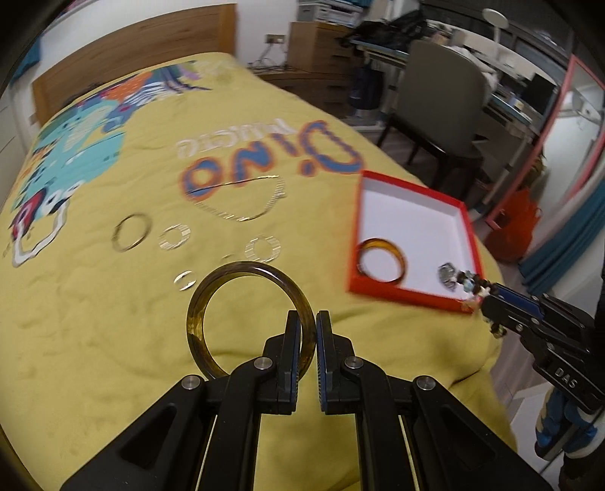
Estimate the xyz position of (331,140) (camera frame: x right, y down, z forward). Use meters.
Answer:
(0.055, -0.266, 0.478)

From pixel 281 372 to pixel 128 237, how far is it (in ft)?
1.078

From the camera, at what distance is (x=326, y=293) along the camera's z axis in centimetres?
27.1

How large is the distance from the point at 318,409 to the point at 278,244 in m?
0.201

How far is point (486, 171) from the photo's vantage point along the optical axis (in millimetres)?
1067

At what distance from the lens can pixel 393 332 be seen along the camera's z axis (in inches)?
9.83

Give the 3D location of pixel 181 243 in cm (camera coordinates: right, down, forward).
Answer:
(-16.8, -2.0, 27.8)

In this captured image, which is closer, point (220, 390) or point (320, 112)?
point (220, 390)

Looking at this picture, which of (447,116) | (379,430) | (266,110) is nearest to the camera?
(379,430)

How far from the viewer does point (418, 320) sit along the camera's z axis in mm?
261

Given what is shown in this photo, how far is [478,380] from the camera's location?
0.724ft

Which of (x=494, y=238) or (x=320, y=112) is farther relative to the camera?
(x=494, y=238)

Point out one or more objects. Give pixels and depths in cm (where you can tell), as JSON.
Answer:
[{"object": "yellow bedspread", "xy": [113, 321], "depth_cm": 20.4}, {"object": "red box", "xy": [411, 297], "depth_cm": 25.8}, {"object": "grey chair", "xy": [438, 113], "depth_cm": 69.5}, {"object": "silver chain", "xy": [242, 211]}, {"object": "cluttered desk", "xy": [510, 105]}, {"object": "dark amber bangle", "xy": [242, 272]}]

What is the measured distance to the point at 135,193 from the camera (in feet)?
1.046

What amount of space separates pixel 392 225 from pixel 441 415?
32.8cm

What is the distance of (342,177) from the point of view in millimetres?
394

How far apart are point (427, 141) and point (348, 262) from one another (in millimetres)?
844

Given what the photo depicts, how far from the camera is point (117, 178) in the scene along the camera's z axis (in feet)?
1.113
